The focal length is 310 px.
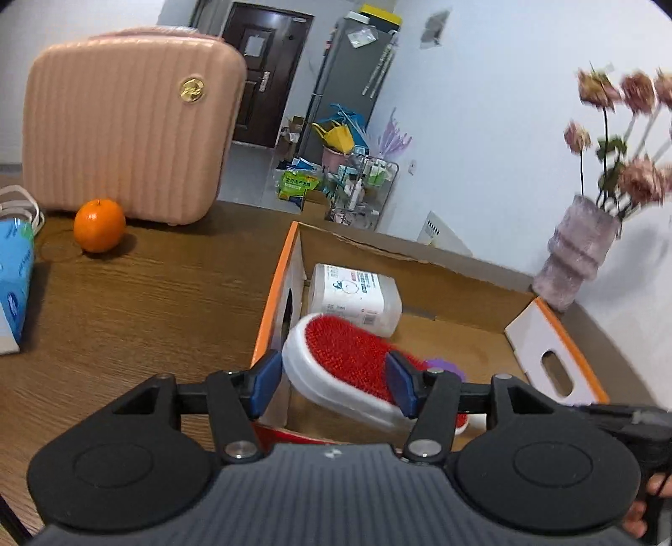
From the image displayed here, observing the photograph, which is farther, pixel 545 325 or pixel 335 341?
pixel 545 325

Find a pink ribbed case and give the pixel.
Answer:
(126,126)

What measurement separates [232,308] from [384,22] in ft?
9.988

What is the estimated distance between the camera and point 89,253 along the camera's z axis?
26.3 centimetres

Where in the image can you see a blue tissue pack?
(14,273)

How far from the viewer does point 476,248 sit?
44.77 inches

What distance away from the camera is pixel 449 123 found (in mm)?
1406

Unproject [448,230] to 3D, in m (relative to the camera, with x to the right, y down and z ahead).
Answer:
(0.503, -0.220, 1.309)

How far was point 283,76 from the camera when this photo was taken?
361.0 cm

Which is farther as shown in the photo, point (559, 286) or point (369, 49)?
point (369, 49)

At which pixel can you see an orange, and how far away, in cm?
(99, 225), 24.9 cm

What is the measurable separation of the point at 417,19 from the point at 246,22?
103.26 inches

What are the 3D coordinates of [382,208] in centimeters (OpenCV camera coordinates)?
(32.1, -48.4, 203.8)

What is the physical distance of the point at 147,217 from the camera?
328 millimetres

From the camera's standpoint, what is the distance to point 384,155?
84.21 inches

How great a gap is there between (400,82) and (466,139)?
1.177 meters

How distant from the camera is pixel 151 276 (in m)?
0.273

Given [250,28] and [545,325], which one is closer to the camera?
[545,325]

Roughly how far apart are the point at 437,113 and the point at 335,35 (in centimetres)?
146.5

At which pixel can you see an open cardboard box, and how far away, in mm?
[277,294], 197 mm

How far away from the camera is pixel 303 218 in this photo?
1.628 feet

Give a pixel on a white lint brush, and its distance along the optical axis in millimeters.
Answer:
(344, 348), 154 millimeters
